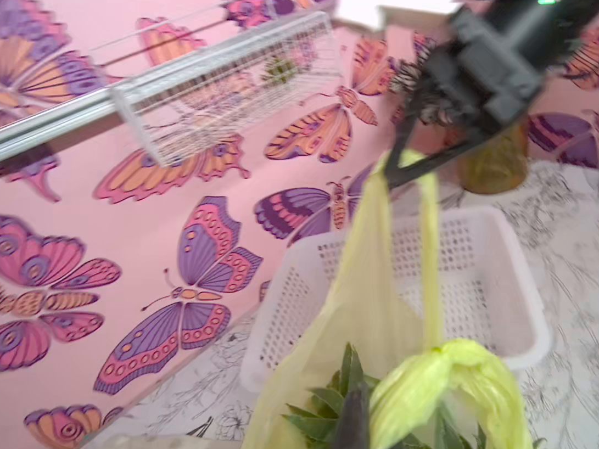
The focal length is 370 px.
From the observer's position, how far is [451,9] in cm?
19.9

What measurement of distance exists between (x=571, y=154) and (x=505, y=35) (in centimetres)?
67.9

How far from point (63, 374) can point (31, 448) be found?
0.107 m

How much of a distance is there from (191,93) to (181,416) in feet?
1.467

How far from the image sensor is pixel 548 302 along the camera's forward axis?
0.470 metres

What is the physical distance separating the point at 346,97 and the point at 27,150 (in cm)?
50.3

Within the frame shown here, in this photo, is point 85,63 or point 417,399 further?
point 85,63

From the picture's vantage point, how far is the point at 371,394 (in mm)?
91

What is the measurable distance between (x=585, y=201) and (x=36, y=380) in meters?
0.903

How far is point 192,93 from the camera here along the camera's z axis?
598mm

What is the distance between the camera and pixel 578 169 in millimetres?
650

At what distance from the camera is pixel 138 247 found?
63.0cm

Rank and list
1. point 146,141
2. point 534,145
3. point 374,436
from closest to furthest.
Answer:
point 374,436
point 146,141
point 534,145

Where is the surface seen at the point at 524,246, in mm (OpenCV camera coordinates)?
(378, 36, 566)

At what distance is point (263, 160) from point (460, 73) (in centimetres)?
51.4

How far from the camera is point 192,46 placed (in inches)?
23.30

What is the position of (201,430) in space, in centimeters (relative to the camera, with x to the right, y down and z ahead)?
(-12.7, 26.3, 55.9)

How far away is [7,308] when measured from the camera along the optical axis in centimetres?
57.5

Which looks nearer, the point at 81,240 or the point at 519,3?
the point at 519,3

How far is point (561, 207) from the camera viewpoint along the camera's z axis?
59.4 centimetres

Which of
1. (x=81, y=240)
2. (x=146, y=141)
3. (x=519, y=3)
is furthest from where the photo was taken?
(x=81, y=240)

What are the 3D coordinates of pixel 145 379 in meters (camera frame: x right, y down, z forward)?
(-0.243, 0.238, 0.689)
